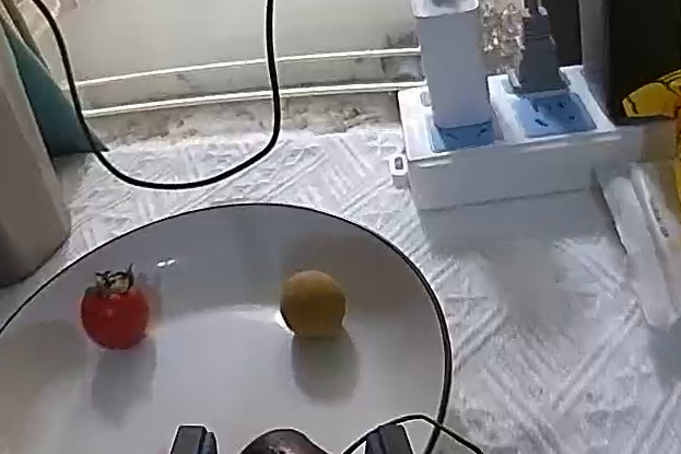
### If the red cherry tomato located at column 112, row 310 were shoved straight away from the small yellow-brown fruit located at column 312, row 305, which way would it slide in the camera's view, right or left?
left

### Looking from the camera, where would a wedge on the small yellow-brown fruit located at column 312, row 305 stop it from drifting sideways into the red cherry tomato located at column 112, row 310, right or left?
left

